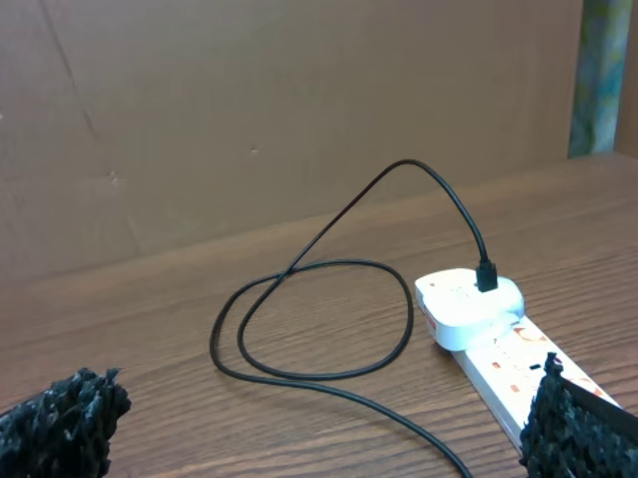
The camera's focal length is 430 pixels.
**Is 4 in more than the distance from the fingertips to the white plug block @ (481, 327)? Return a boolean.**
False

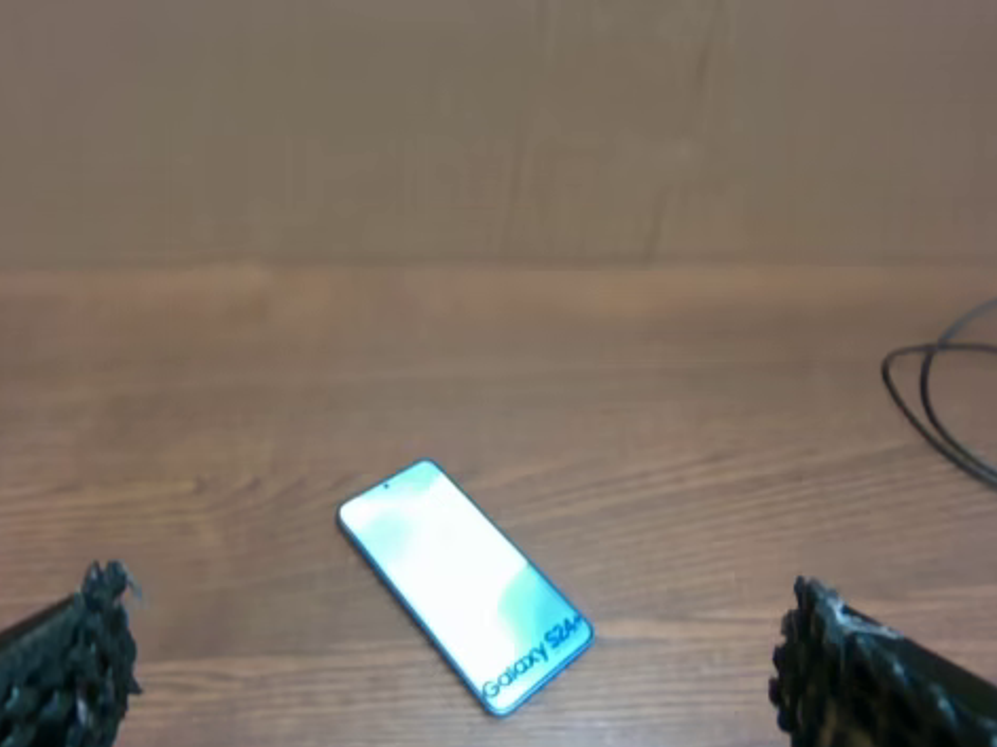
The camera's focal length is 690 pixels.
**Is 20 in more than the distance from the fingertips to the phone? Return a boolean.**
True

